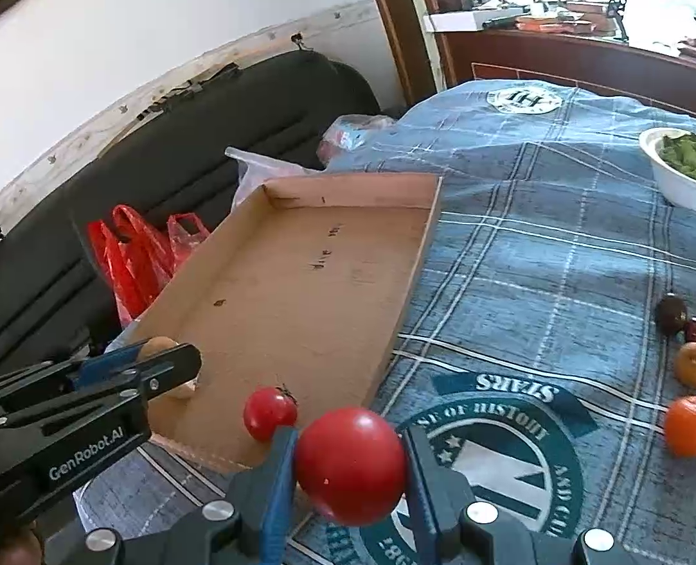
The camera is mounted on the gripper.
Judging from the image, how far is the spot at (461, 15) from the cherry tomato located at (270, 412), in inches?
about 44.0 inches
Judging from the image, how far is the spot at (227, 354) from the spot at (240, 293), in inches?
about 2.8 inches
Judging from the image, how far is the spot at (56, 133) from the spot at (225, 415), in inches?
about 51.6 inches
